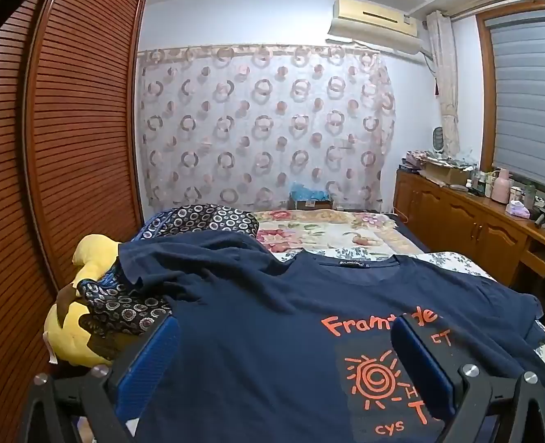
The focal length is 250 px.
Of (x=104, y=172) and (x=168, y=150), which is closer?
(x=104, y=172)

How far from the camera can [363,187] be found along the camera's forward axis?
2196 mm

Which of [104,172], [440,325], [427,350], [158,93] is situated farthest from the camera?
[158,93]

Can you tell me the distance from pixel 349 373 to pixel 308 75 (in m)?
2.184

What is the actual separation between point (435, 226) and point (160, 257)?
192.2 cm

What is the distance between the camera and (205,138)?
6.589ft

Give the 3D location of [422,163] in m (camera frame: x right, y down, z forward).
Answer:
(1.228, -0.511, 1.783)

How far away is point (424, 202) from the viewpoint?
1.781 metres

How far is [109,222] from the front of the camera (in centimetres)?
93.9

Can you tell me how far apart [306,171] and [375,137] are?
2.335 ft

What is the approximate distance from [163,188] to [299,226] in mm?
1387

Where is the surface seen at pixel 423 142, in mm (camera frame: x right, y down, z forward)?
(1478, -823, 2104)

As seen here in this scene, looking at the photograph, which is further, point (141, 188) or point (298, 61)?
point (141, 188)

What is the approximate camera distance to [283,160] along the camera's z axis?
2.124 metres

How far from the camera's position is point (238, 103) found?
193.6 cm

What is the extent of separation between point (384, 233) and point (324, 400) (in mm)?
1252

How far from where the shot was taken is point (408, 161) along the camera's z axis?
1988 millimetres

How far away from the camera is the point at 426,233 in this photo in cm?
177.0

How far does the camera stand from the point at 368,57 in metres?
1.803

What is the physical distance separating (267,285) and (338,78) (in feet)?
6.993

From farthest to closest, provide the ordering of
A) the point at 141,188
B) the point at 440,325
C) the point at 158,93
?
the point at 141,188 > the point at 158,93 > the point at 440,325

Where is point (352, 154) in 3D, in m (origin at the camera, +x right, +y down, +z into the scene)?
(0.700, -0.607, 2.102)
